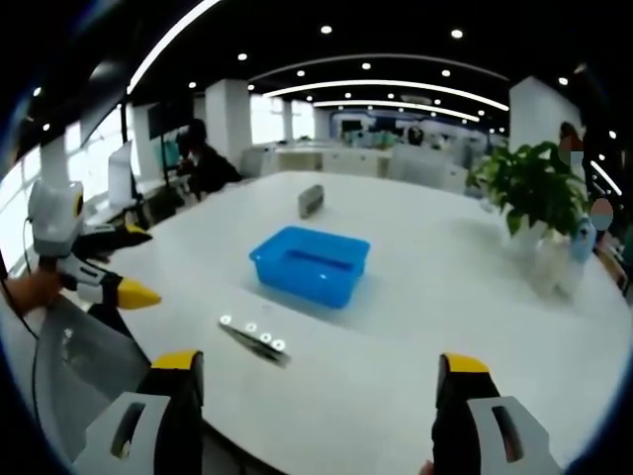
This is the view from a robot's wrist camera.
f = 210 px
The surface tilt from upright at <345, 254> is 9°.
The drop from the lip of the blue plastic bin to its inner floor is 5.1 cm.
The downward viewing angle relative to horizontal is 28°.
